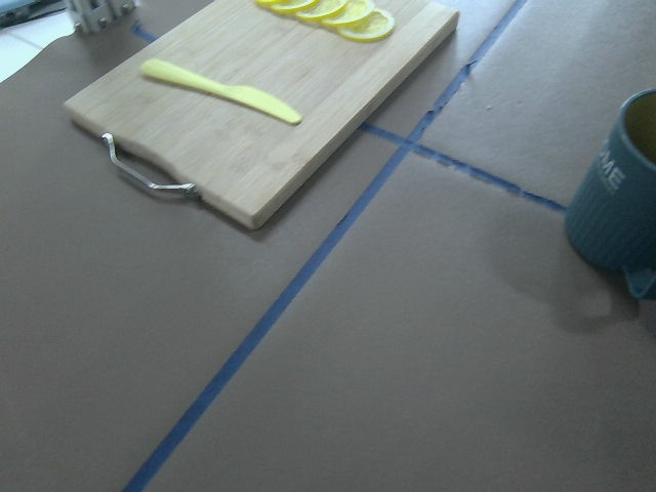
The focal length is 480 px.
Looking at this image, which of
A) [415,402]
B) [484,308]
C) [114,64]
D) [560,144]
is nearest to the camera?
[415,402]

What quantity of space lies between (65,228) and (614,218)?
15.78 inches

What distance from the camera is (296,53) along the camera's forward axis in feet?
1.578

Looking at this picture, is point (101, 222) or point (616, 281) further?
point (101, 222)

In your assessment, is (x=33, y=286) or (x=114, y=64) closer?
(x=33, y=286)

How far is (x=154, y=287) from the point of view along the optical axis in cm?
33.9

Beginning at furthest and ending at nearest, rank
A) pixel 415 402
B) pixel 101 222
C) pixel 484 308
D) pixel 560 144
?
pixel 560 144 → pixel 101 222 → pixel 484 308 → pixel 415 402

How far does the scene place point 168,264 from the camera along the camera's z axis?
350 millimetres

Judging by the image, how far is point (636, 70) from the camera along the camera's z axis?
475 millimetres

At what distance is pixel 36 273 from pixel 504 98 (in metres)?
0.426

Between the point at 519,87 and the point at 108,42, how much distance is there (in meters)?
0.443

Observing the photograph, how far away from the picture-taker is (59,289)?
340mm

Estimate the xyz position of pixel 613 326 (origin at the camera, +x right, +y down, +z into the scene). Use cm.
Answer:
(19.2, 5.2, 32.1)

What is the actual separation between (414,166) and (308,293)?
0.150 m

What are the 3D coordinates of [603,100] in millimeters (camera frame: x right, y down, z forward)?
(259, -139, 448)

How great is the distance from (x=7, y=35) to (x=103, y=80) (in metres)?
0.261

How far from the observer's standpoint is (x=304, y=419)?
0.940 ft

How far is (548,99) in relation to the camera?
17.66 inches

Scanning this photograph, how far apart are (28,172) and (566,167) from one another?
45.7 centimetres

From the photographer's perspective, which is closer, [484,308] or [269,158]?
[484,308]

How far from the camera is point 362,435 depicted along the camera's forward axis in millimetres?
282

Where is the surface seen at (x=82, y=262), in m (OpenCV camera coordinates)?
(-0.183, 0.010, 0.354)

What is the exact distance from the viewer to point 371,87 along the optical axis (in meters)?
0.447
